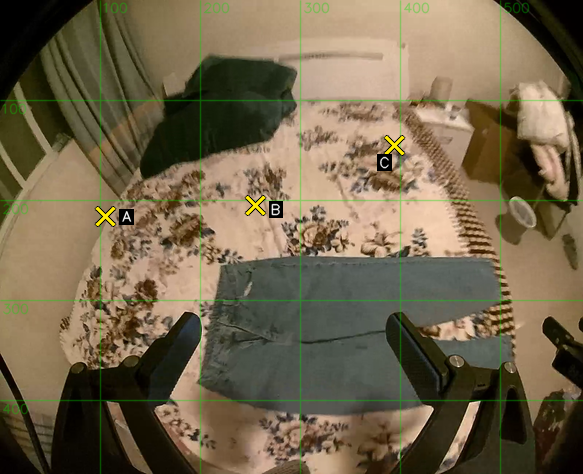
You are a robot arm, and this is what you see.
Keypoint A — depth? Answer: 113.8 cm
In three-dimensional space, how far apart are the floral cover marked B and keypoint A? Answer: 121.4 cm
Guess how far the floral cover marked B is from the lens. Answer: 81.8 cm
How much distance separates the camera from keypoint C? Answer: 91.9 cm
